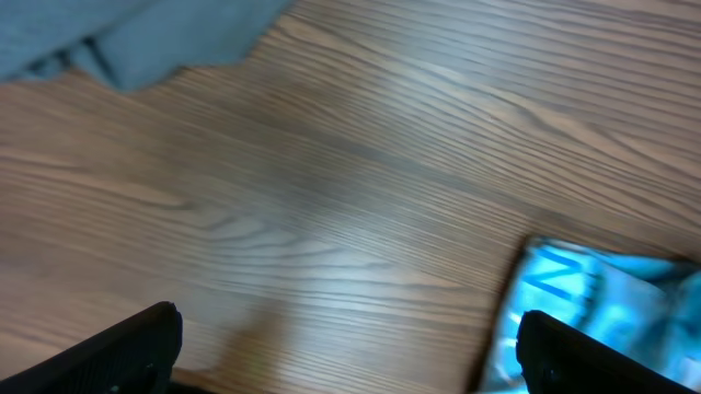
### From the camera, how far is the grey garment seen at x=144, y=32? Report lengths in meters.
~0.196 meters.

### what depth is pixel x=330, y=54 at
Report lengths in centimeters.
~25.7 centimeters.

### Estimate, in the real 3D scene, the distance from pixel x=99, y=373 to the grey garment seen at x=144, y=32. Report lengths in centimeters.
~19.2 centimeters.

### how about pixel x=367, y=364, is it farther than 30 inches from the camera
No.

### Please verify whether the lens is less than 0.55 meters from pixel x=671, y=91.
Yes.

